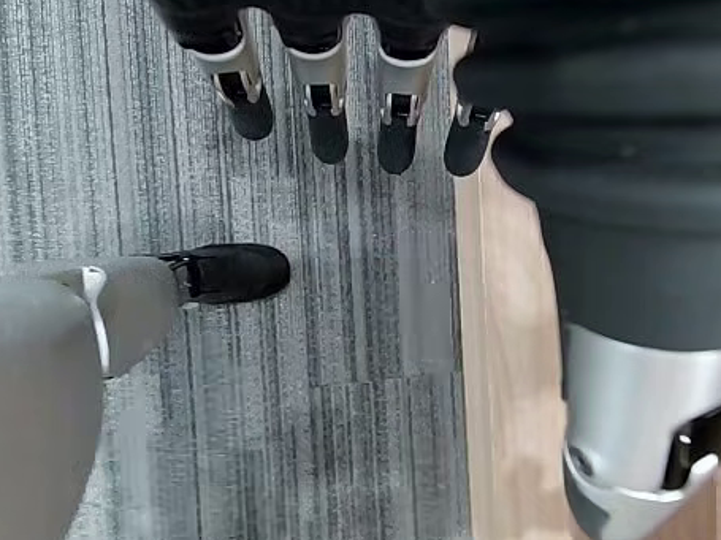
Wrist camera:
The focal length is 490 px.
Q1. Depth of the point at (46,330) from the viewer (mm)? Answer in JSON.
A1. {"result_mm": 167}

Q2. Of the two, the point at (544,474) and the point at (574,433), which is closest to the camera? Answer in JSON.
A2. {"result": "point at (574,433)"}

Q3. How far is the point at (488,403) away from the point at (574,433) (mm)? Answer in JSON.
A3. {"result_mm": 537}

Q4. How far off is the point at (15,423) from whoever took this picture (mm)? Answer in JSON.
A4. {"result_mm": 134}

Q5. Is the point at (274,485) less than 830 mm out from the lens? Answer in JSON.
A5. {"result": true}

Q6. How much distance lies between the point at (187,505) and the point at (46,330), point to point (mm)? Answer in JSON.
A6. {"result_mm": 464}

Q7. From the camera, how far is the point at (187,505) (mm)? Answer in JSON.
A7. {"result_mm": 551}

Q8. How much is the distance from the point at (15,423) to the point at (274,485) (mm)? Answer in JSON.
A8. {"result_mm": 493}

